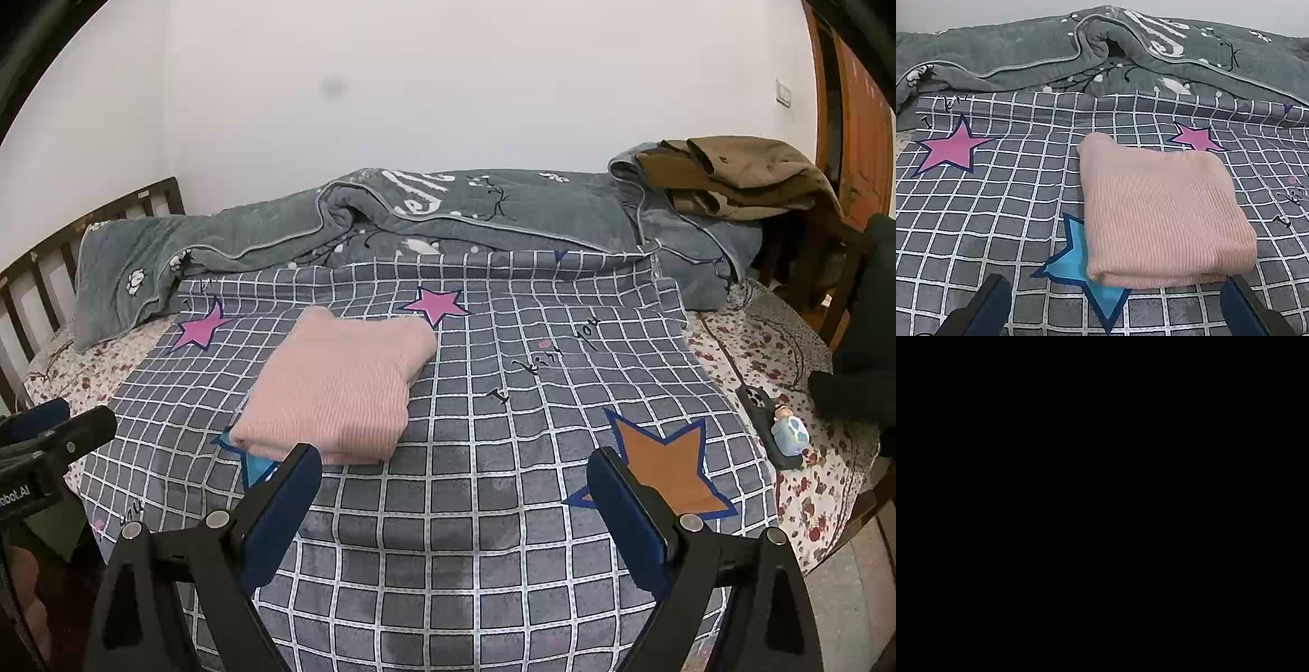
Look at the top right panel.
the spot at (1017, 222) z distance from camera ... 40.2 centimetres
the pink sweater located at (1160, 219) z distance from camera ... 34.9 centimetres
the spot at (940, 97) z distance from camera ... 57.7 centimetres
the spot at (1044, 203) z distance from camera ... 44.2 centimetres
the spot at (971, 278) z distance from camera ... 32.7 centimetres
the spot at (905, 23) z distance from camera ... 93.7 centimetres
